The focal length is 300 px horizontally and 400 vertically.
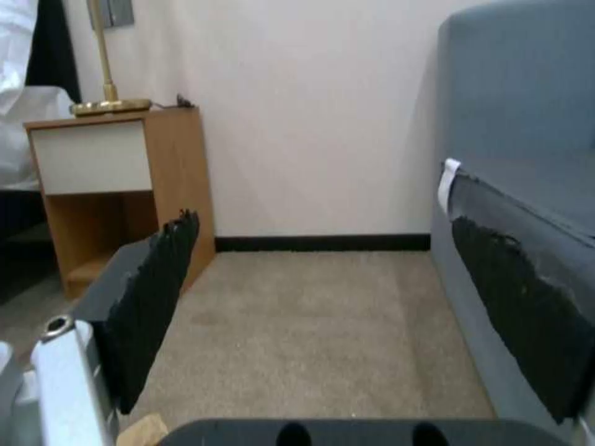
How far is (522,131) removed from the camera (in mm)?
795

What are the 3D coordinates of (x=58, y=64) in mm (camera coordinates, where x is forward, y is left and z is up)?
(1152, 916, 460)

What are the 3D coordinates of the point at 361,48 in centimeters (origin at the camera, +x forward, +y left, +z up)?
(99.5, -20.9, 43.7)

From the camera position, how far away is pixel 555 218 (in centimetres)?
35.4

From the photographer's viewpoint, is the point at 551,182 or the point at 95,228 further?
the point at 95,228

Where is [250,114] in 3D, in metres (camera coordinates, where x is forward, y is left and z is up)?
(1.111, 0.176, 0.302)

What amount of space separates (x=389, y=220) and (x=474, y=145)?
346 mm

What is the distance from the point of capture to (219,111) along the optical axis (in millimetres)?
1129

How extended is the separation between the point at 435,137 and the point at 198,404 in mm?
897

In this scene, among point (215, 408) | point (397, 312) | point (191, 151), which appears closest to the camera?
point (215, 408)

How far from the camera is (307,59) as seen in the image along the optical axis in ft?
3.390

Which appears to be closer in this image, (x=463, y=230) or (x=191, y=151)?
(x=463, y=230)

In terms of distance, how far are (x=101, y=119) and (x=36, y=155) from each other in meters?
0.251

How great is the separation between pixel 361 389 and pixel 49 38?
139.4 cm

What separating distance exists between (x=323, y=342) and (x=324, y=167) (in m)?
0.521

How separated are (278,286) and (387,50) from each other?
67.5cm

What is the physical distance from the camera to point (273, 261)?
3.689 feet

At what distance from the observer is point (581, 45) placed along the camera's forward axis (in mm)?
733

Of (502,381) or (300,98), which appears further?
(300,98)

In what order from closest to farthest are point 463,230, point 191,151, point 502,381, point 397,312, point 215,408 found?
point 463,230 < point 502,381 < point 215,408 < point 397,312 < point 191,151

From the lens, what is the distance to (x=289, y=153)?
1115 mm

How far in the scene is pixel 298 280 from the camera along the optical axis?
99.9 cm

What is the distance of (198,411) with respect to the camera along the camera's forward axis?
60.4 cm
